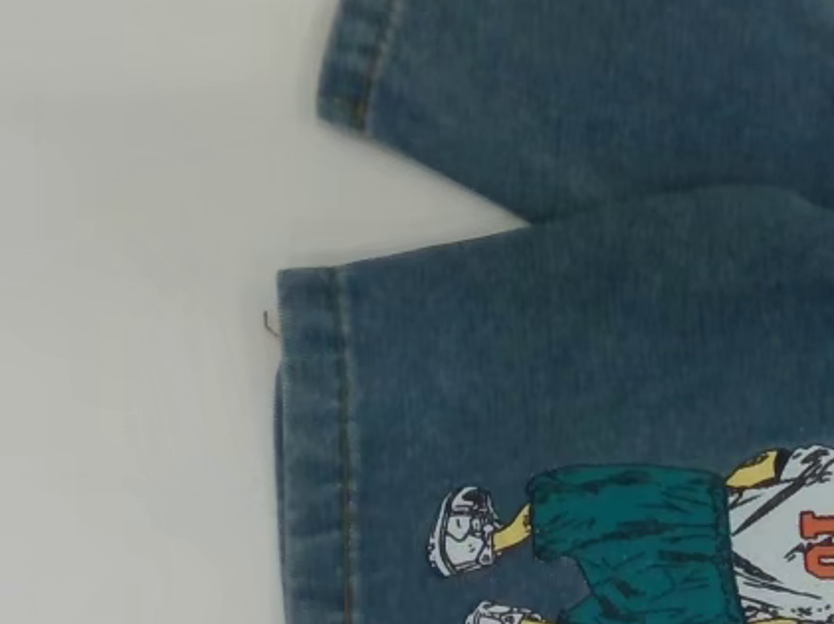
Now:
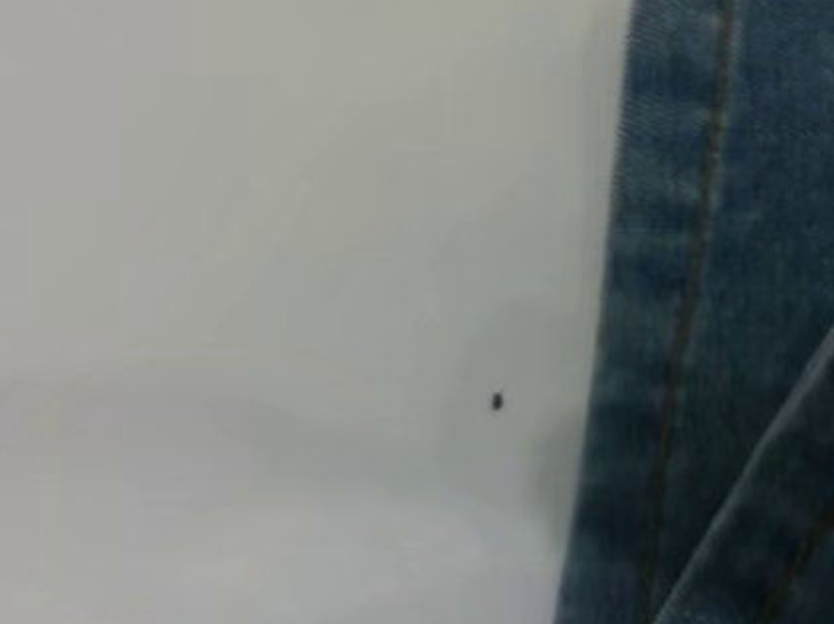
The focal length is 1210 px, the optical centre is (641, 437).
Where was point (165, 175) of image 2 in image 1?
out of view
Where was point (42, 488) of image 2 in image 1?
out of view
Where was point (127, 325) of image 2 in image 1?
out of view
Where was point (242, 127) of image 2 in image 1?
out of view
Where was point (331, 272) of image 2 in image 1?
out of view
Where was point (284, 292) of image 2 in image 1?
out of view
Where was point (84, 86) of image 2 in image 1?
out of view
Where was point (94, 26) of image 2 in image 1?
out of view
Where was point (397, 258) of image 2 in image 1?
out of view
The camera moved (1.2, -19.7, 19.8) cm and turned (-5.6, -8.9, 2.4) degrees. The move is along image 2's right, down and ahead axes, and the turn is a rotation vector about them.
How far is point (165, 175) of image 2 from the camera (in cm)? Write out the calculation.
Same point in image 1: out of view, so can't triangulate
Depth ≈ 19.5 cm
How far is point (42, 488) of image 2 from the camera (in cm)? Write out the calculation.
Same point in image 1: out of view, so can't triangulate
Depth ≈ 18.3 cm
